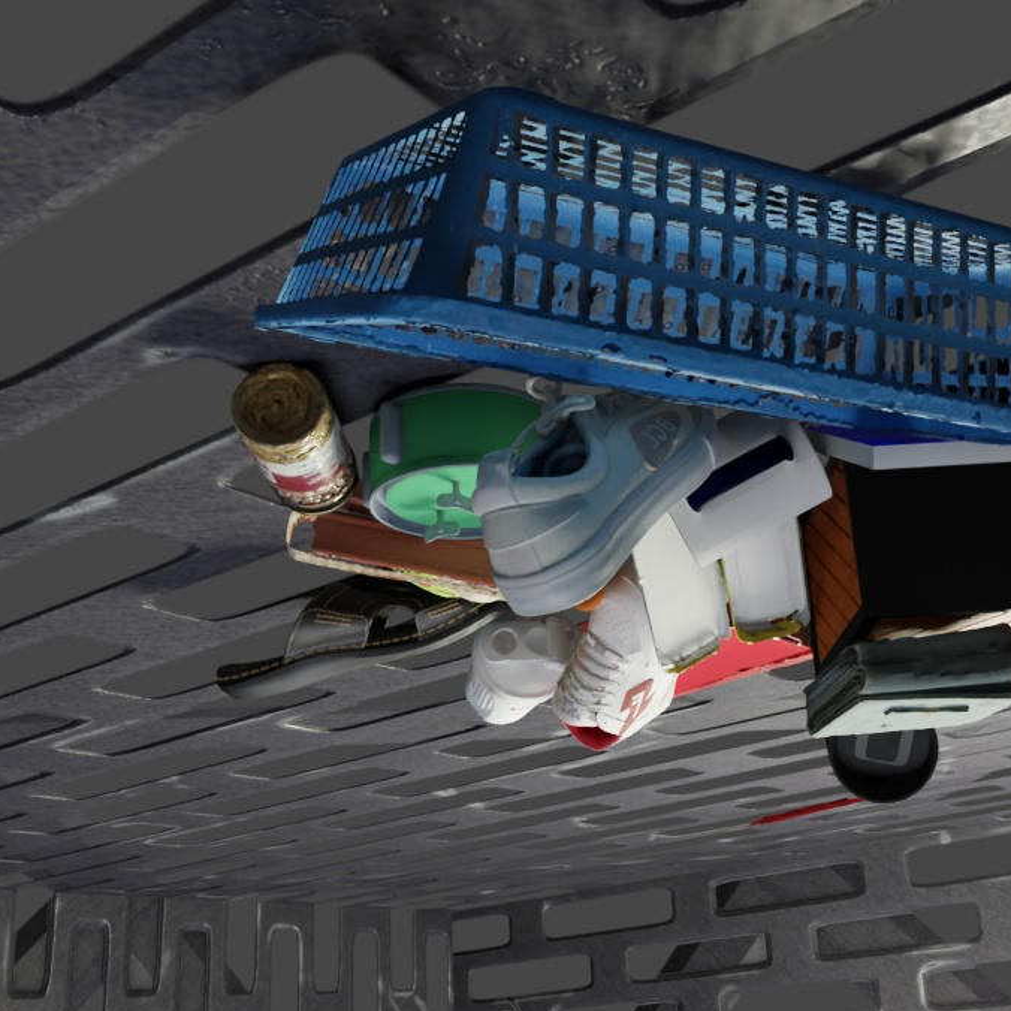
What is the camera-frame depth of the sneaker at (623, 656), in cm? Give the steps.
Edges: (635, 570), (566, 728)
Real span across the view ≈ 14.5 cm
Apparent span = √((635 - 566)² + (728 - 570)²) = 172 px
Focal length ≈ 1370 px
Depth = focal length × real span / apparent span = 1370 × 14.5 / 172 = 115.5 cm
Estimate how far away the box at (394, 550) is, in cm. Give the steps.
Edges: (288, 518), (491, 566)
Real span across the view ≈ 14.2 cm
Apparent span = √((491 - 288)² + (566 - 518)²) = 209 px
Depth = focal length × real span / apparent span = 1370 × 14.2 / 209 = 93.1 cm
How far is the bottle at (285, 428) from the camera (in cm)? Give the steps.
Edges: (261, 366), (333, 510)
Real span across the view ≈ 9.8 cm
Apparent span = √((333 - 261)² + (510 - 366)²) = 161 px
Depth = focal length × real span / apparent span = 1370 × 9.8 / 161 = 83.4 cm
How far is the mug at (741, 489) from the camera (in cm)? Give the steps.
Edges: (669, 515), (810, 441)
Real span across the view ≈ 10.0 cm
Apparent span = √((810 - 669)² + (515 - 441)²) = 159 px
Depth = focal length × real span / apparent span = 1370 × 10.0 / 159 = 86.2 cm
